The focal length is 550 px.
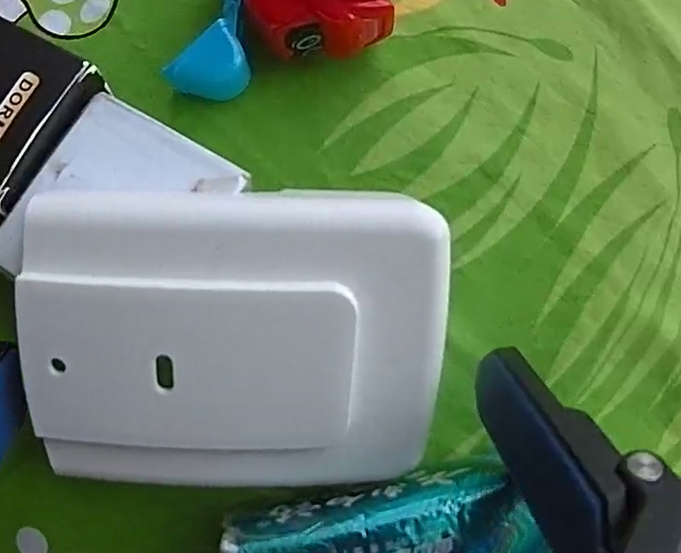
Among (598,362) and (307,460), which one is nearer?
(307,460)

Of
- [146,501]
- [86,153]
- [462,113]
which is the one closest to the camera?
[86,153]

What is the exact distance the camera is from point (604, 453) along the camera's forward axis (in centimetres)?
8.2

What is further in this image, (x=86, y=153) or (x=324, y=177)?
(x=324, y=177)

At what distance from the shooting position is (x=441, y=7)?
155mm

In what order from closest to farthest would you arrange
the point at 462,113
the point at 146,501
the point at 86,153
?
the point at 86,153 → the point at 146,501 → the point at 462,113

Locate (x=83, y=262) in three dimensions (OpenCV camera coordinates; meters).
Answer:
(-0.045, -0.002, 0.090)

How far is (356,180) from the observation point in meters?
0.143

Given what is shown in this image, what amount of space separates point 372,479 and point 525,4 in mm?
150

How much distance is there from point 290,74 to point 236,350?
0.084m

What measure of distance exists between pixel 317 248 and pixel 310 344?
0.057ft

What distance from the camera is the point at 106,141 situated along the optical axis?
0.103 metres

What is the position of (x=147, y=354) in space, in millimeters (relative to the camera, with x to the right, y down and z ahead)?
(-34, 15, 94)

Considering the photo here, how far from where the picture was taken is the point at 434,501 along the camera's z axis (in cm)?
10.3

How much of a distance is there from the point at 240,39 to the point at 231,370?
8.6cm

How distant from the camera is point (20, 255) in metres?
0.095

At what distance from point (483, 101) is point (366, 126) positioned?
0.121 feet

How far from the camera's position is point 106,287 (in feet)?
0.297

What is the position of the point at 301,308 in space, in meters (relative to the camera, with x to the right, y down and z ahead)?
(-0.007, 0.006, 0.097)

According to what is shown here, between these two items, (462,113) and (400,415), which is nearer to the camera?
(400,415)

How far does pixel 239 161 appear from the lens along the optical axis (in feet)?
0.458

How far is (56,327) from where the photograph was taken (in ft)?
0.297

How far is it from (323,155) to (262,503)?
0.090 meters
